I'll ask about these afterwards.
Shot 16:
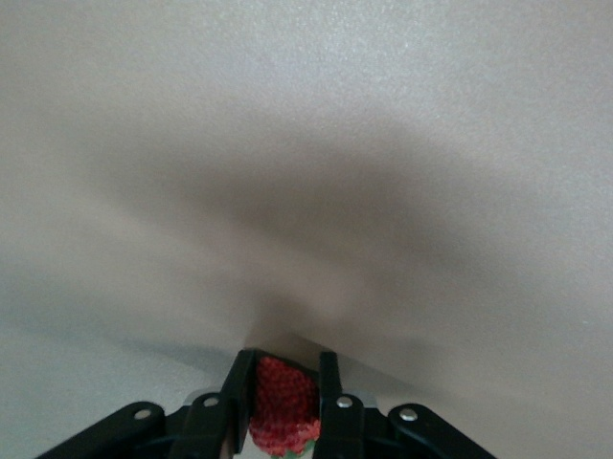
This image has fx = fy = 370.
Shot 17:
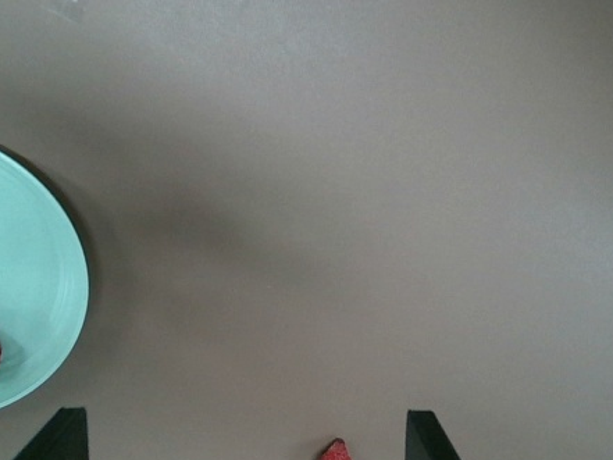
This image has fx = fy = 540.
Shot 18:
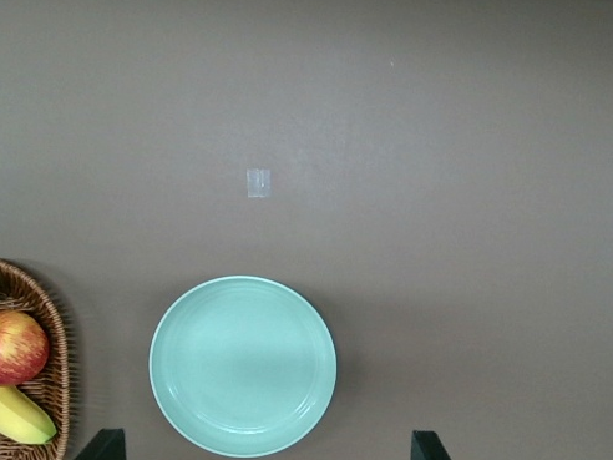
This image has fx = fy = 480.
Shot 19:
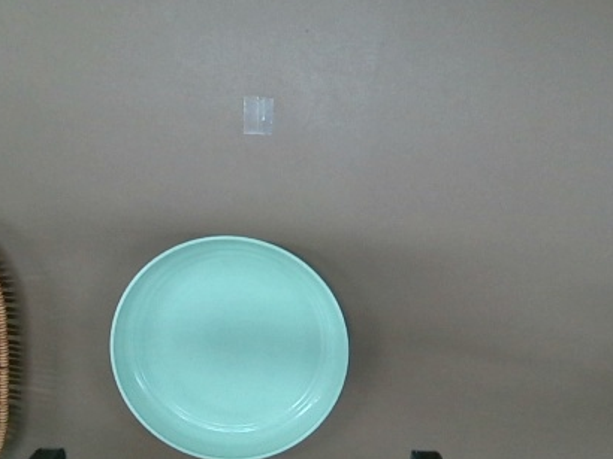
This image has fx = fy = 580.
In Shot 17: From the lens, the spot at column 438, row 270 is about 41.5 cm away.
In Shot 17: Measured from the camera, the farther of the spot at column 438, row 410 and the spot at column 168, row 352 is the spot at column 438, row 410.
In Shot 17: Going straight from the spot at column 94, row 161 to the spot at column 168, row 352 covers 14.7 cm.
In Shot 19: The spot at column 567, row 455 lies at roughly 51.7 cm from the camera.
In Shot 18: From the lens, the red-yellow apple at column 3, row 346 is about 45.3 cm away.
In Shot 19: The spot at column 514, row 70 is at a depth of 47.0 cm.
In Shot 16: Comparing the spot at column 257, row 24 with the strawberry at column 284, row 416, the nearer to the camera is the spot at column 257, row 24.
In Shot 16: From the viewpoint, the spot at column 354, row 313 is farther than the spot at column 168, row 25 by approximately 2.8 cm.
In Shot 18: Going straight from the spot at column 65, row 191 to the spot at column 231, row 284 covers 20.7 cm.
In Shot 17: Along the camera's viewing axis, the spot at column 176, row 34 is 32.2 cm out.
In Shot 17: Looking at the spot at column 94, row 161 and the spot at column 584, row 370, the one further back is the spot at column 584, row 370.
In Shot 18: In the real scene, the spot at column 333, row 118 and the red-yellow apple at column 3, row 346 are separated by 39.9 cm, point to point.
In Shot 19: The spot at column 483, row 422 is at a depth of 51.1 cm.
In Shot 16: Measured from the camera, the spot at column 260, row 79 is 11.9 cm away.
